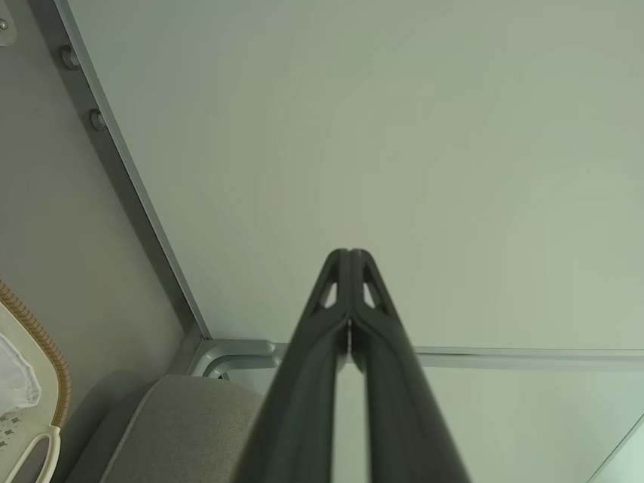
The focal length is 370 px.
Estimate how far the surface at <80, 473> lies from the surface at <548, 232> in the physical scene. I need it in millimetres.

Roughly 843 millimetres.

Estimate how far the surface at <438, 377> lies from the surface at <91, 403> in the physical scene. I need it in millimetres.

Roughly 746 millimetres.

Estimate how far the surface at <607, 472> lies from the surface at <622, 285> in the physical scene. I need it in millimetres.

Roughly 899 millimetres.

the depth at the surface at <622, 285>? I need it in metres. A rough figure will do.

Roughly 0.67 metres from the viewpoint.

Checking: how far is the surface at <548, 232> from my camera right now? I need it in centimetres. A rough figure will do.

I'd estimate 62 centimetres.

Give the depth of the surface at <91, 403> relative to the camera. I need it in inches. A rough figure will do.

That's 26 inches.

